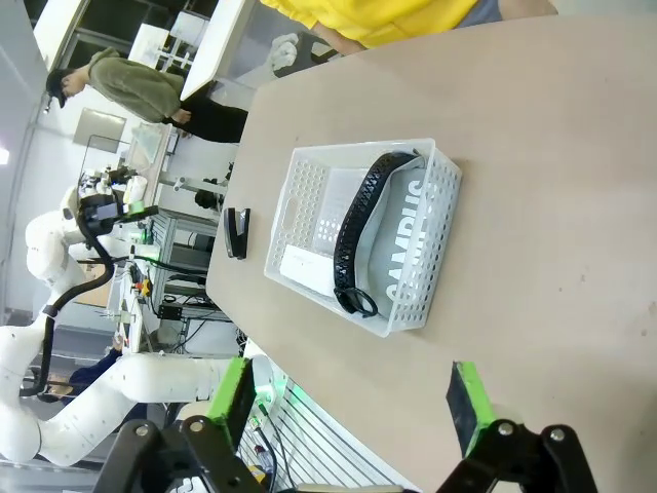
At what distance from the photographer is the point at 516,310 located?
1.106ft

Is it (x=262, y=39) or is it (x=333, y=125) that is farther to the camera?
(x=262, y=39)

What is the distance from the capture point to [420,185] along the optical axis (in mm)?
406

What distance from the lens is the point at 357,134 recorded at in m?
0.577

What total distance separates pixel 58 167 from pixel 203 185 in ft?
14.459

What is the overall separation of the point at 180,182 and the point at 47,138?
4.526 m

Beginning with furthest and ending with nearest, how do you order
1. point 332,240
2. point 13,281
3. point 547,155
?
point 13,281, point 332,240, point 547,155

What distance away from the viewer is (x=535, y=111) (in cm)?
34.1

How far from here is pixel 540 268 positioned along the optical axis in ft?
1.058

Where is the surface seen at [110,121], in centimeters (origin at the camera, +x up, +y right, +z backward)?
(211.6, -346.8, -489.8)

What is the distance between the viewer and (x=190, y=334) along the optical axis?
7.644 feet

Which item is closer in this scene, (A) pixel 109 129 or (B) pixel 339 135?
(B) pixel 339 135

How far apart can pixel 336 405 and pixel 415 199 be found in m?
0.317

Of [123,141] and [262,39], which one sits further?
[123,141]

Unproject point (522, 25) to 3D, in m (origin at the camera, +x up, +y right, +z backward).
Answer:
(0.285, 0.239, -0.353)

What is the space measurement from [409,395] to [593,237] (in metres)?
0.277

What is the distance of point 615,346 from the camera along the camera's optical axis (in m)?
0.250

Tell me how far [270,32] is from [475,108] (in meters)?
2.001

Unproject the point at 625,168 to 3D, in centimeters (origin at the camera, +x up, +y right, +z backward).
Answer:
(8.0, 27.5, -25.9)

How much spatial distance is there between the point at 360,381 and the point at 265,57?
6.650 ft

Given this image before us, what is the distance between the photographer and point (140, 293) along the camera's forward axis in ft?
7.427

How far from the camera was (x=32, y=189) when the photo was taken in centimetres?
439.4

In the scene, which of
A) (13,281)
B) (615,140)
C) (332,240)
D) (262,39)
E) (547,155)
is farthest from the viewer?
(13,281)
